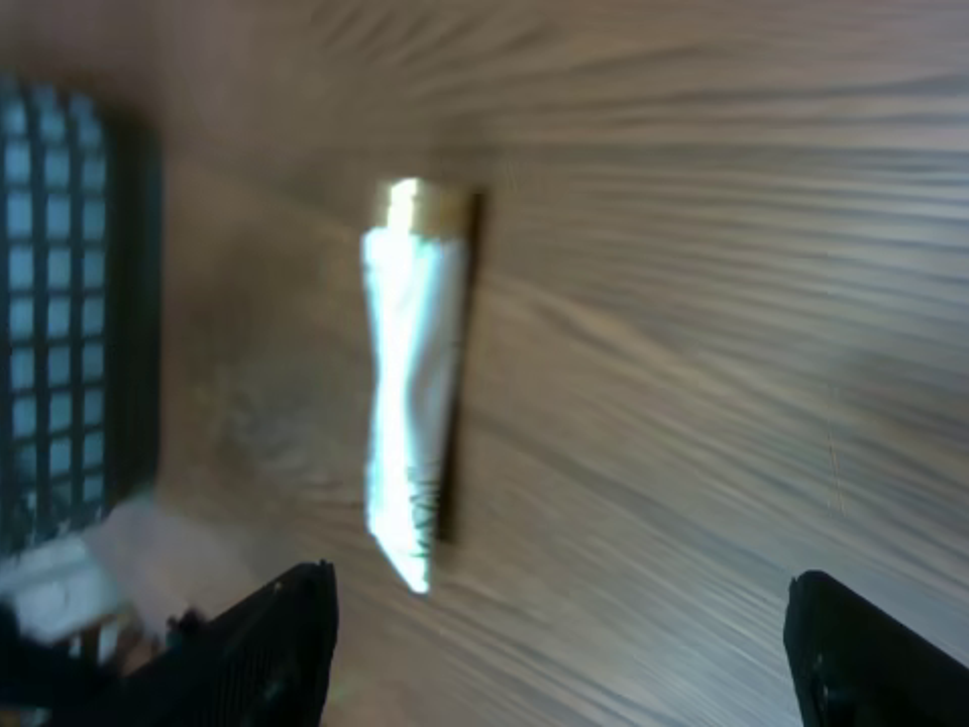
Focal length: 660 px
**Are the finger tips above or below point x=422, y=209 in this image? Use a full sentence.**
The finger tips appear below point x=422, y=209 in the image.

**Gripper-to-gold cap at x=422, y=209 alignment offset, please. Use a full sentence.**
In the plane normal to the approach direction, the tool must move to align with the gold cap at x=422, y=209 by 68 millimetres to the left and 8 millimetres up.

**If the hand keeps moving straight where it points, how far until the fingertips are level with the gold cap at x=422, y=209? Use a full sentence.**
The gold cap at x=422, y=209 lies ahead of the gripper tips, along the gripper axis, by 237 millimetres.

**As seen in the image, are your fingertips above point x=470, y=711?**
Yes.

